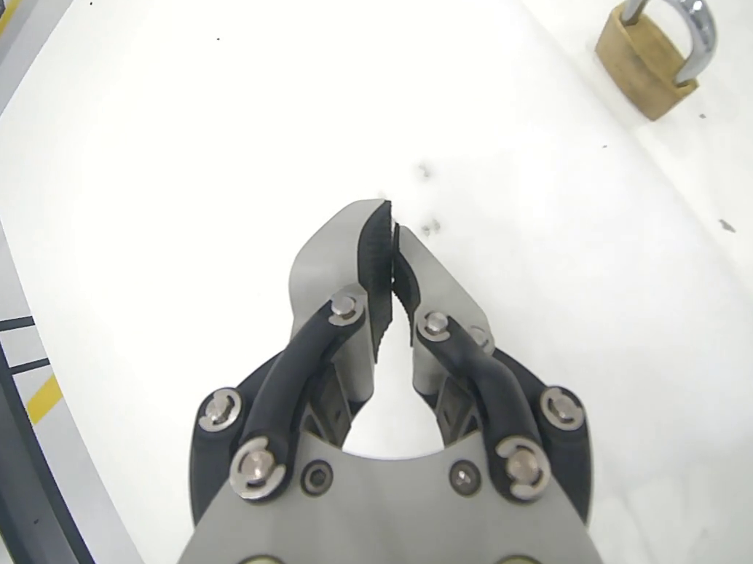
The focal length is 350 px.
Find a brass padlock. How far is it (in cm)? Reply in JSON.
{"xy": [643, 62], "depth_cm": 13.4}
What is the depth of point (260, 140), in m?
0.222
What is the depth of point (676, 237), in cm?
15.3
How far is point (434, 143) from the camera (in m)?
0.186
